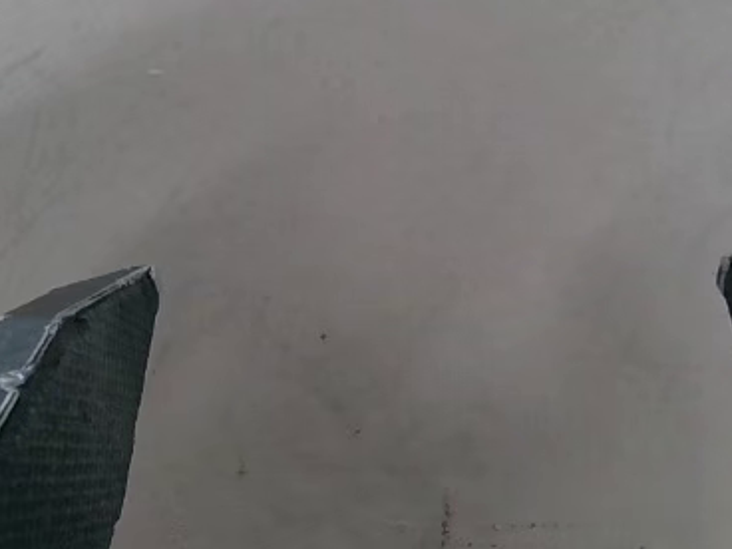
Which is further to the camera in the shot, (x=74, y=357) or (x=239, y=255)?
(x=239, y=255)

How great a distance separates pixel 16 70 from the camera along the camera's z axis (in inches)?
6.02

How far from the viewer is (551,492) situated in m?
0.114

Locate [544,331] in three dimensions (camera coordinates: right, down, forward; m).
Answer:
(0.028, 0.009, 0.127)

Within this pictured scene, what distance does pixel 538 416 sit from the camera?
119 millimetres

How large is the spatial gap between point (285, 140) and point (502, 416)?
0.211 feet

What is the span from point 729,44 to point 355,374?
0.112m

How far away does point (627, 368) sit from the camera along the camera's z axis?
12.3 centimetres

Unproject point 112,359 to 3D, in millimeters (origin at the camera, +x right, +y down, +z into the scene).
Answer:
(-28, 9, 87)

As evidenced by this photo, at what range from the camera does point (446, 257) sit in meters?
0.135

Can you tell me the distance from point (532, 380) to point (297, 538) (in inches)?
1.66

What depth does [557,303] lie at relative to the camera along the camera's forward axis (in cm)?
13.0

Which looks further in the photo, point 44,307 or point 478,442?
point 478,442

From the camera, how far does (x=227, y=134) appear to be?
0.480ft

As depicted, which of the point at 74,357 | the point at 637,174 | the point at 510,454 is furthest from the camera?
the point at 637,174

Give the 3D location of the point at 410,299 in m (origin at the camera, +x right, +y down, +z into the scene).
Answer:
(0.007, 0.004, 0.130)

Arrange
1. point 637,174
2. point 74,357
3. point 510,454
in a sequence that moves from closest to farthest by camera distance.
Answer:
1. point 74,357
2. point 510,454
3. point 637,174

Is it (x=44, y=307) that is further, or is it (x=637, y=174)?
(x=637, y=174)

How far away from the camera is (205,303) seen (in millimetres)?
127

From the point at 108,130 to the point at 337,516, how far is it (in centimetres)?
8.2

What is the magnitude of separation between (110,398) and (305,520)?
0.036 meters

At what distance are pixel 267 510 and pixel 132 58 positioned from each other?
9.5 centimetres

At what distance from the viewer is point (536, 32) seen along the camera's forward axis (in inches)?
6.48
